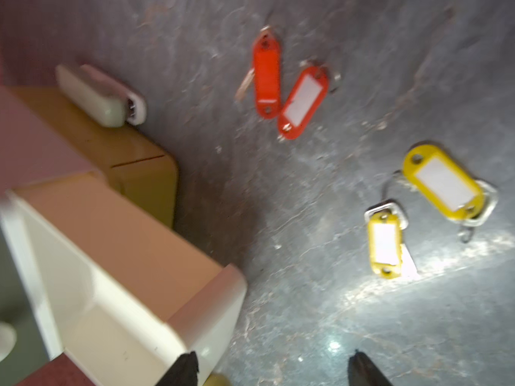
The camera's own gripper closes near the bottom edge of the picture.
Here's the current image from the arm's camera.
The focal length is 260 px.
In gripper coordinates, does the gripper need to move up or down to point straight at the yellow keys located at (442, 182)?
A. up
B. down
A. up
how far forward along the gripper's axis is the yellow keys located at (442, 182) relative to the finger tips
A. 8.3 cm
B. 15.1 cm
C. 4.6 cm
A. 8.3 cm
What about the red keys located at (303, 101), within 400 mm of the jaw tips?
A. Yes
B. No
A. Yes
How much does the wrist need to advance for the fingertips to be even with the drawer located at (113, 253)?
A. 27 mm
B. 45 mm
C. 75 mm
C. 75 mm
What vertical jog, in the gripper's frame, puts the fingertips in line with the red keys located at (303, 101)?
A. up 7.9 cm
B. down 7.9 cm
A. up 7.9 cm
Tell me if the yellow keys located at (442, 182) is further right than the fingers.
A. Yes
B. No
A. Yes
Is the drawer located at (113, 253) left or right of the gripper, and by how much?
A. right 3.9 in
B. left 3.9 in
B. left 3.9 in
